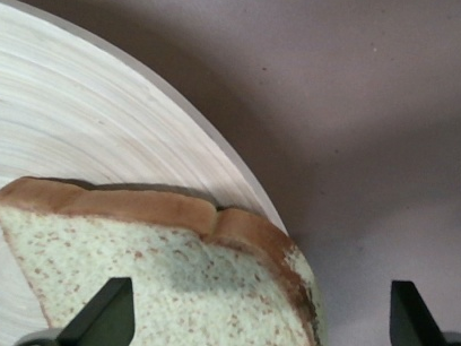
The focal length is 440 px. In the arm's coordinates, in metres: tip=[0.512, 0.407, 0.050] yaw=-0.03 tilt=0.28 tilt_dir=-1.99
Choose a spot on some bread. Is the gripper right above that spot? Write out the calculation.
Bread: pixel (229, 320)
Going straight down, the gripper lands at: (265, 290)
Gap right in the image ≈ -0.012 m
Gap up in the image ≈ -0.008 m
Image right, in the arm's axes = (cos(yaw), sin(yaw)) = (cos(-0.03), sin(-0.03)) = (1.000, -0.030)
Image up, in the arm's axes = (-sin(yaw), cos(yaw)) = (0.030, 1.000)
Move = gap right × image right + gap up × image up = -0.012 × (1.000, -0.030) + (-0.008) × (0.030, 1.000) = (-0.012, -0.008) m
New position = tip + move = (0.512, 0.407) + (-0.012, -0.008) = (0.500, 0.399) m
Distance to move = √((-0.012)² + (-0.008)²) = 0.014 m
Lined up (within 0.02 m)? 0.014 < 0.02, so yes
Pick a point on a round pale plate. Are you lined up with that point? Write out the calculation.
Round pale plate: pixel (34, 97)
Going straight down, the gripper lands at: (265, 290)
Gap right in the image ≈ -0.088 m
Gap up in the image ≈ 0.068 m
Image right, in the arm's axes = (cos(yaw), sin(yaw)) = (cos(-0.03), sin(-0.03)) = (1.000, -0.030)
Image up, in the arm's axes = (-sin(yaw), cos(yaw)) = (0.030, 1.000)
Move = gap right × image right + gap up × image up = -0.088 × (1.000, -0.030) + 0.068 × (0.030, 1.000) = (-0.086, 0.071) m
New position = tip + move = (0.512, 0.407) + (-0.086, 0.071) = (0.426, 0.478) m
Distance to move = √((-0.086)² + 0.071²) = 0.112 m
Lined up (within 0.02 m)? 0.112 ≥ 0.02, so no
